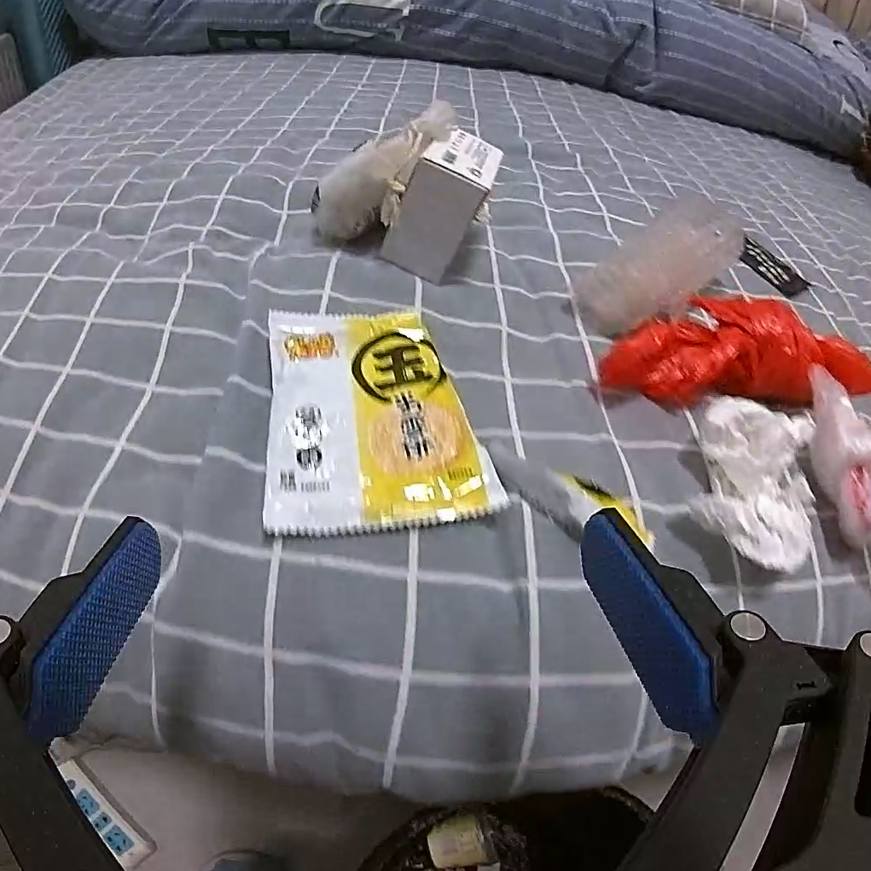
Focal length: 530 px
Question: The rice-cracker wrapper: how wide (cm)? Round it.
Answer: 8

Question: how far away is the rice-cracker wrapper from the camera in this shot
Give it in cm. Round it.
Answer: 21

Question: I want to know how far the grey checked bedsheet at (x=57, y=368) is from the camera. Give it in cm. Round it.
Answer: 24

